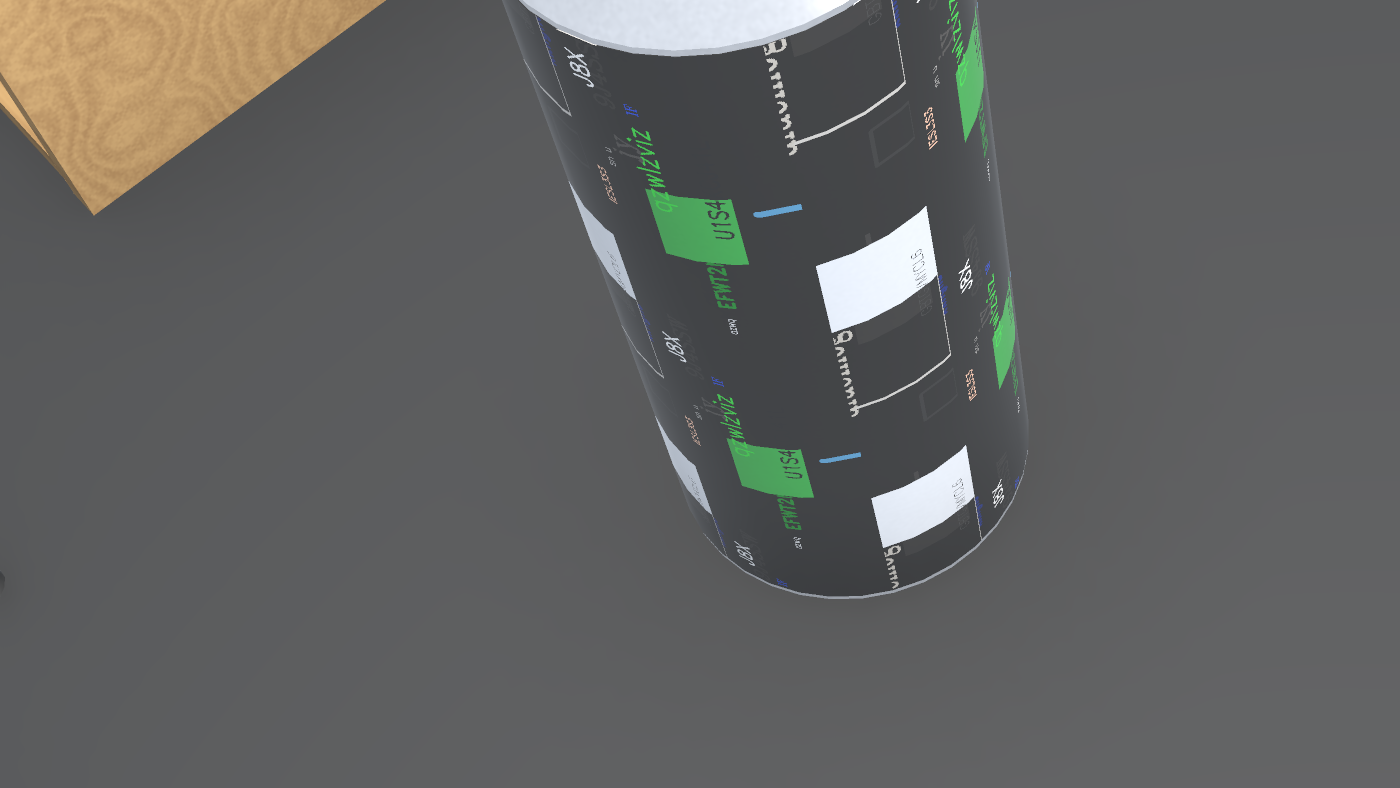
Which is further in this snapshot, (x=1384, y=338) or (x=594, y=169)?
(x=1384, y=338)

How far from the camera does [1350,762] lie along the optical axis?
0.34m

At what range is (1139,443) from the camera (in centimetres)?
37.1

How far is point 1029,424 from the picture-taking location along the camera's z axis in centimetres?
37.6

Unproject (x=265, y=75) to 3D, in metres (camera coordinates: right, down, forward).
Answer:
(-0.076, -0.056, 0.436)

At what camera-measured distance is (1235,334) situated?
37.8 cm

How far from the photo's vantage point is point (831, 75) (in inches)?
10.36

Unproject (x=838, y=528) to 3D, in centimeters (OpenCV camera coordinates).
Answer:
(1.9, 1.9, 34.3)

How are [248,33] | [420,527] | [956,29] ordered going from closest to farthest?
[956,29]
[420,527]
[248,33]

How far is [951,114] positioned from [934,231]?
0.056 ft

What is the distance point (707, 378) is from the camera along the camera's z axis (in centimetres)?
31.5

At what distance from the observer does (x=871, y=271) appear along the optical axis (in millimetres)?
294

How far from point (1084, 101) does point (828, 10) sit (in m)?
0.16

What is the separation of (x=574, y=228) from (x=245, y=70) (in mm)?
69

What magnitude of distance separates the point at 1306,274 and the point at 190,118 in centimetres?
19.0

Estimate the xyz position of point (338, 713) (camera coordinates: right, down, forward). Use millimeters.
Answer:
(-54, 48, 371)

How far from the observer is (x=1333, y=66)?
40.1cm

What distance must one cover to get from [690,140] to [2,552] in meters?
0.18

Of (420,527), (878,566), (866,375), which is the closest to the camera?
(866,375)

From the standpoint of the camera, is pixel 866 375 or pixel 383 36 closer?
pixel 866 375

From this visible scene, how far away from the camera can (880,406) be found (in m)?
0.32

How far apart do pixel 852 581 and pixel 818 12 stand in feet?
0.40

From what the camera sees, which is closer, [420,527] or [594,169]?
[594,169]
